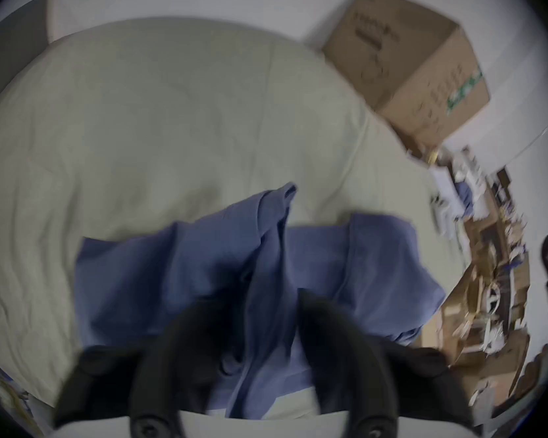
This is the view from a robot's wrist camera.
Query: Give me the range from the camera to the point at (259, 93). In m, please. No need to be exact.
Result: ~0.29 m
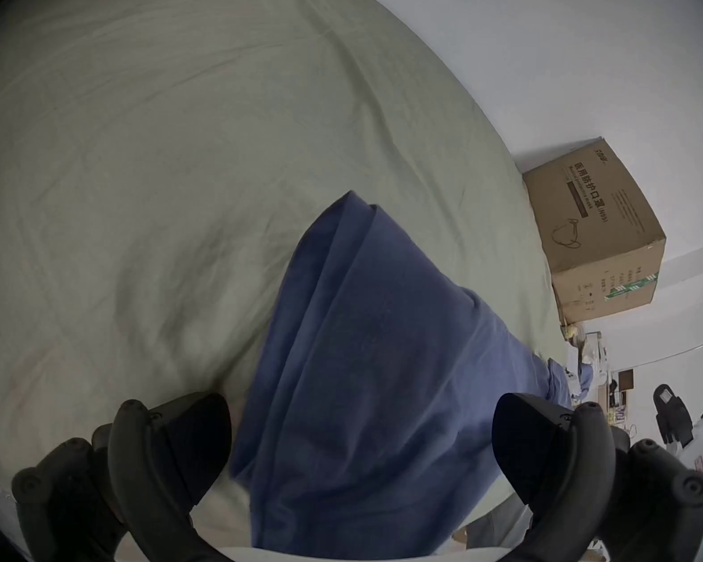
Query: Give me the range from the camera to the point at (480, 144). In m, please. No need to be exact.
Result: ~0.47 m
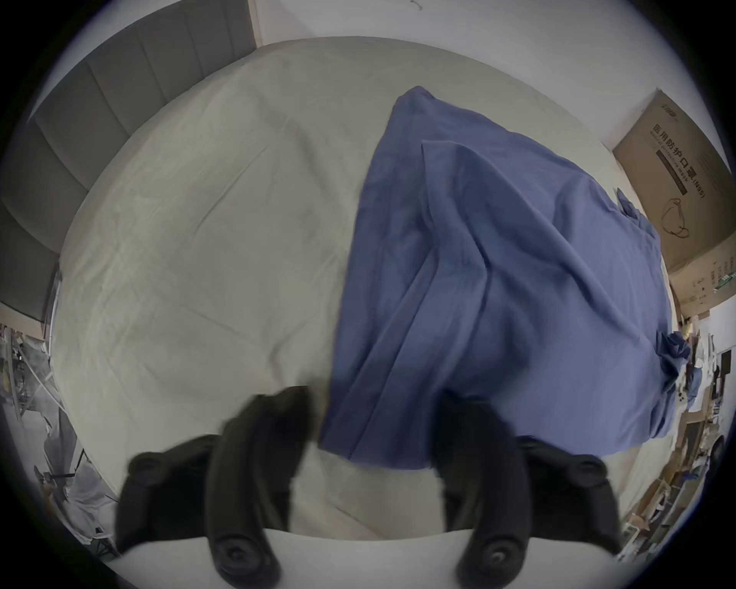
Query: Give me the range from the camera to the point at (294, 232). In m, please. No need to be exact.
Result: ~0.12 m
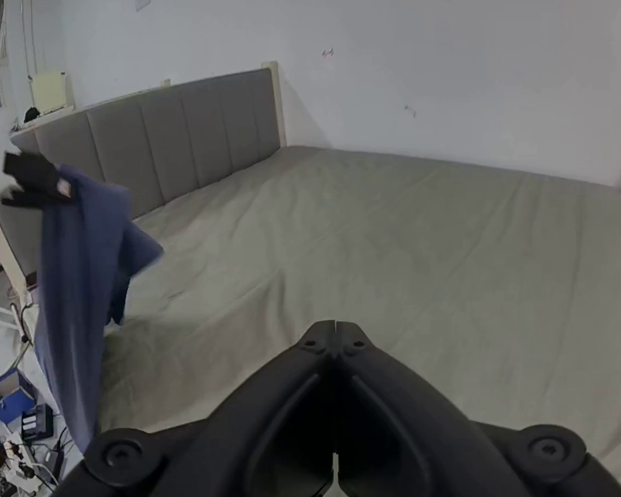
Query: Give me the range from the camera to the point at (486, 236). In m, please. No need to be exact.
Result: ~0.58 m
